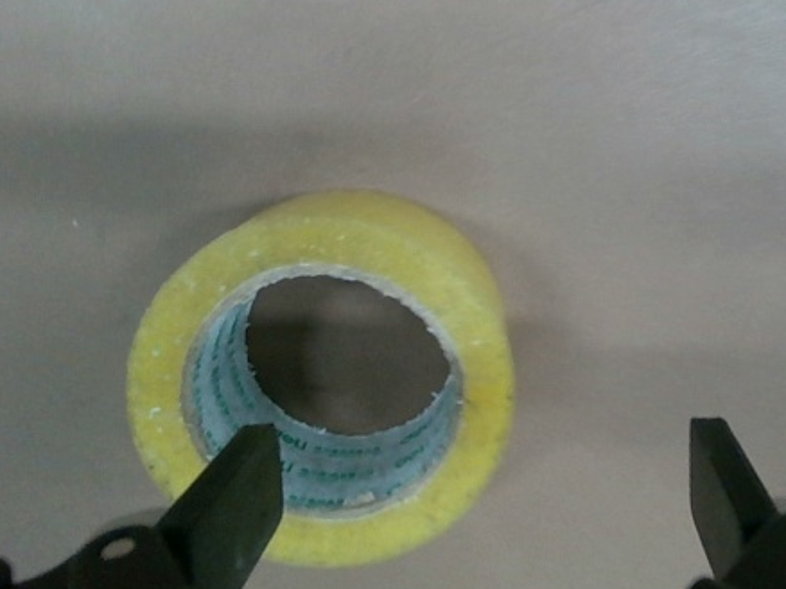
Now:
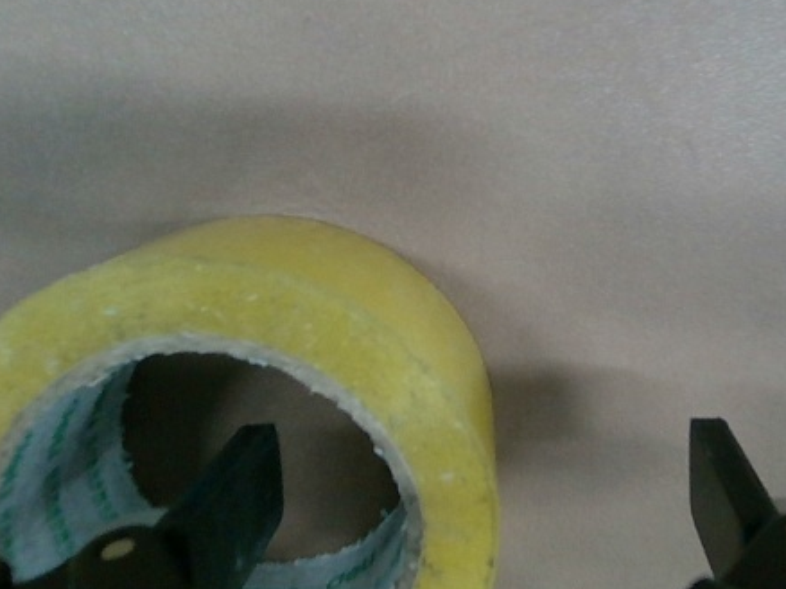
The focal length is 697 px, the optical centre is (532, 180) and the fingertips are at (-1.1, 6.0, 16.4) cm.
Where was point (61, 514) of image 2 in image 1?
[222, 398]
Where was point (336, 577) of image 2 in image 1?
[406, 436]
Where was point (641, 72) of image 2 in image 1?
[588, 64]
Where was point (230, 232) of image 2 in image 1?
[317, 198]
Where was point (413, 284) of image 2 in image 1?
[441, 227]
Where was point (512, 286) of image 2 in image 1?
[511, 224]
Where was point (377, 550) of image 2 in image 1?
[433, 415]
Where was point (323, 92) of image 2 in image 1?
[364, 99]
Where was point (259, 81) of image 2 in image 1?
[319, 95]
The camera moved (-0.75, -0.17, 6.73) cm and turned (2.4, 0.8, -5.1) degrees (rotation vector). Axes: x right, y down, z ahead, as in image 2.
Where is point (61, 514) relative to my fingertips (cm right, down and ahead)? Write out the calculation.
Match in image 1: (222, 398)
Lens distortion: small
Corrected for the turn = (222, 398) rotated by (-2.4, -0.8, 5.1) degrees = (186, 402)
Parallax in x = 186 − 61 = 125 px
Pixels from centre = 186 − 532 = -346 px
Depth = (focal length × move right − pixels from centre × move ahead) ÷ parallax = (697 × (-0.75) − (-346) × 6.73) ÷ 125 = (-522.75 − (-2328.58)) ÷ 125 = 1805.83 ÷ 125 = 14.4 cm
Right of the camera = (x − centre x) × depth ÷ focal length = (61 − 532) × 14.4 ÷ 697 = -9.7 cm
Down from the camera = (y − centre y) × depth ÷ focal length = (514 − 180) × 14.4 ÷ 697 = 6.9 cm
From the fingertips = (right, down, depth) − fingertips = (-9.7, 6.9, 14.4) − (-1.1, 6.0, 16.4) = (-8.6, 0.9, -2.0) cm
Would closing now pinch that exact spot? no
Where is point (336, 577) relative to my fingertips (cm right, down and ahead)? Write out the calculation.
Match in image 1: (406, 436)
Lens distortion: small
Corrected for the turn = (406, 436) rotated by (-2.4, -0.8, 5.1) degrees = (370, 457)
Parallax in y = 457 − 577 = -120 px
Pixels from centre = 457 − 180 = 277 px
Depth = (focal length × move down − pixels from centre × move ahead) ÷ parallax = (697 × (-0.17) − 277 × 6.73) ÷ (-120) = (-118.49 − 1864.21) ÷ (-120) = -1982.7 ÷ (-120) = 16.5 cm
Right of the camera = (x − centre x) × depth ÷ focal length = (336 − 532) × 16.5 ÷ 697 = -4.6 cm
Down from the camera = (y − centre y) × depth ÷ focal length = (577 − 180) × 16.5 ÷ 697 = 9.4 cm
From the fingertips = (right, down, depth) − fingertips = (-4.6, 9.4, 16.5) − (-1.1, 6.0, 16.4) = (-3.5, 3.4, 0.1) cm
Would closing now pinch that exact spot? no
